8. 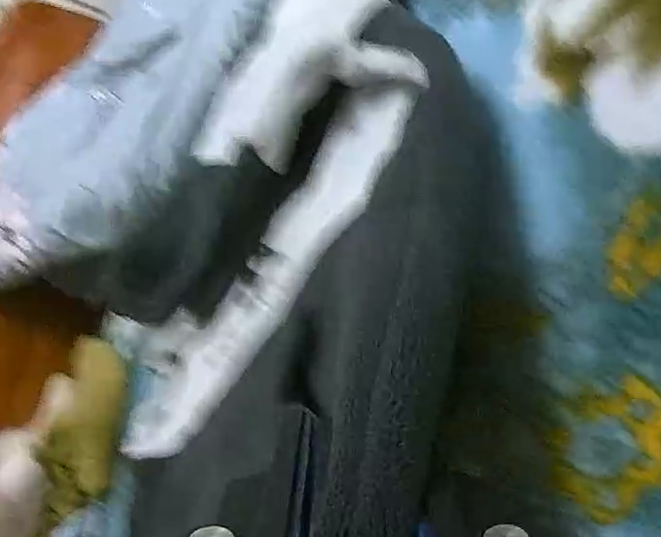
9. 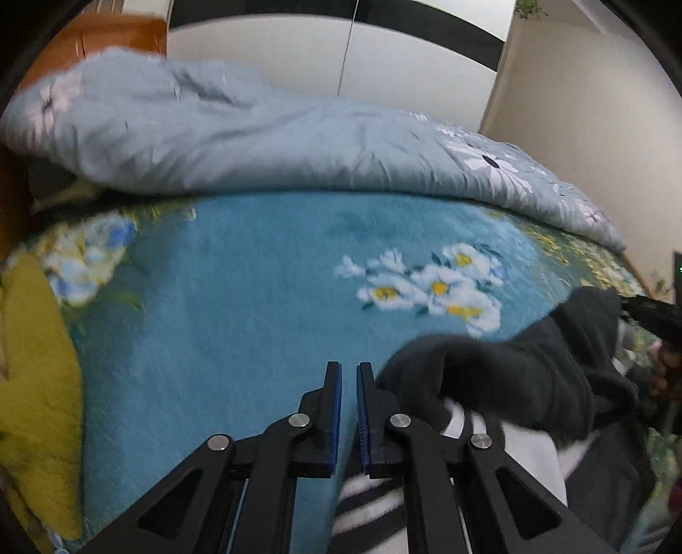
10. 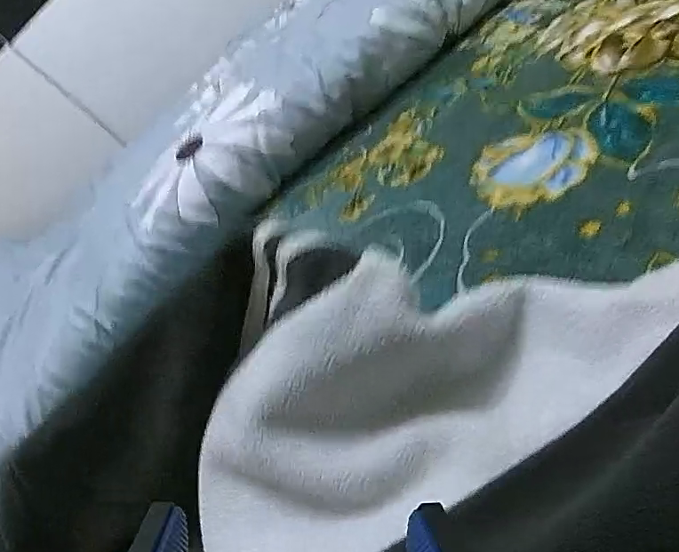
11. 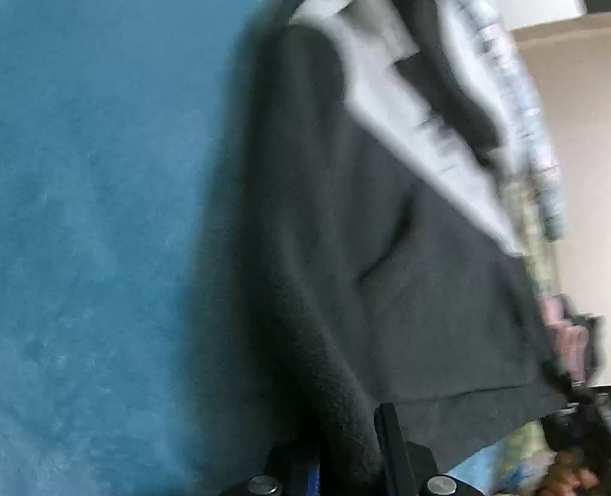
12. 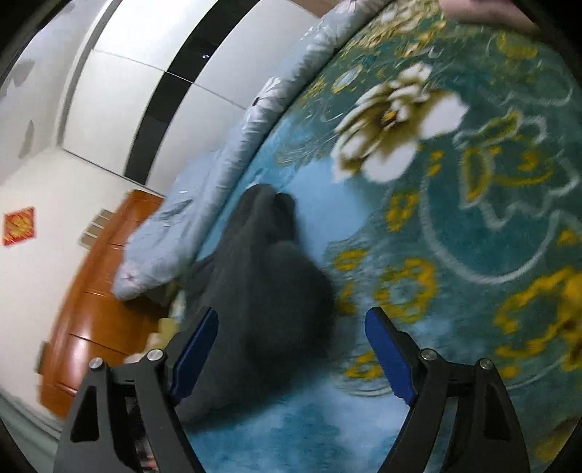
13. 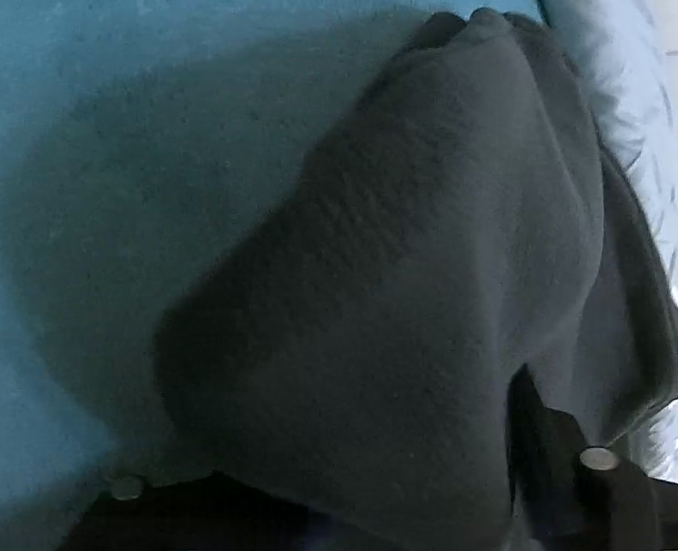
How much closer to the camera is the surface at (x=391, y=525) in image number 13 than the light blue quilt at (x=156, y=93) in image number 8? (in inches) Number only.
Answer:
33
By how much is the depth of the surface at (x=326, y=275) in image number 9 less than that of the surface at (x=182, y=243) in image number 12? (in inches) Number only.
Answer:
20
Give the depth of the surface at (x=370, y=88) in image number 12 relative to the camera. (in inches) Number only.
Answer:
8
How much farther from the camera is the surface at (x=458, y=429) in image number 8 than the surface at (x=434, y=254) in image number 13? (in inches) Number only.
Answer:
4
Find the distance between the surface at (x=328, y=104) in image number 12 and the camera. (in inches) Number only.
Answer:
12
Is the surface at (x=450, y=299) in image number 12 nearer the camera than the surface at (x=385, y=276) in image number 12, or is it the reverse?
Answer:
surface at (x=450, y=299) in image number 12
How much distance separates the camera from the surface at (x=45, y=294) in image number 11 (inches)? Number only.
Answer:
4
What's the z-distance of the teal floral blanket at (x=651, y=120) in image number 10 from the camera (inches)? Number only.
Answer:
10
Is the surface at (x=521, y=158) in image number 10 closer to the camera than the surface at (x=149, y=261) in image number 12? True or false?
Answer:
true
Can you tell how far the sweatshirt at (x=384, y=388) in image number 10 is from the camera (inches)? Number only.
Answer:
7
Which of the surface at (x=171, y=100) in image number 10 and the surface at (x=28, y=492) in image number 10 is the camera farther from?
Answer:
surface at (x=171, y=100) in image number 10
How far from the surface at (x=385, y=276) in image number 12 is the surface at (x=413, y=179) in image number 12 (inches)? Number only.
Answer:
3
